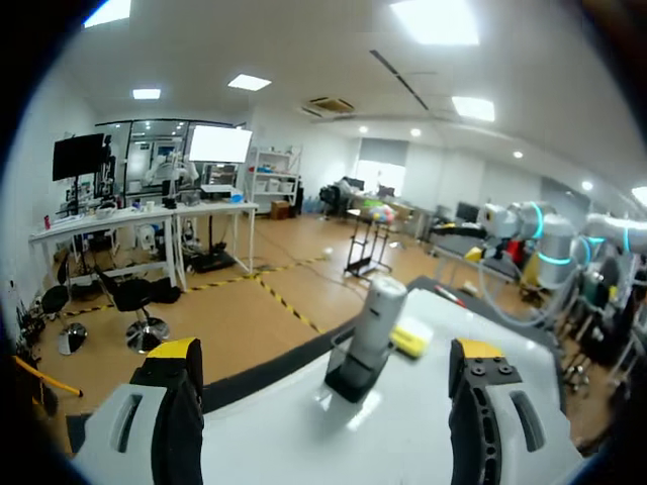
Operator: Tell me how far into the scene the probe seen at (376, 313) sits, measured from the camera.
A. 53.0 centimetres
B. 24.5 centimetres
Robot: B
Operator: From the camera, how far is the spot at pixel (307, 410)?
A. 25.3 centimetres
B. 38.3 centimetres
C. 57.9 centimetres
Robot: A
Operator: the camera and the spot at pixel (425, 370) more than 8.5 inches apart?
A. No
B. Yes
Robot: B
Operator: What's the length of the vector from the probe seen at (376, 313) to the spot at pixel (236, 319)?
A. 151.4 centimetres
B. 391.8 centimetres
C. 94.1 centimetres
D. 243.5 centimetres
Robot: A
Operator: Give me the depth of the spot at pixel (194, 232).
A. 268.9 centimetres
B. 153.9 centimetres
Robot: A
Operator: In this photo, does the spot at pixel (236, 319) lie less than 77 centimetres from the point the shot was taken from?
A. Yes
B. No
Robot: B
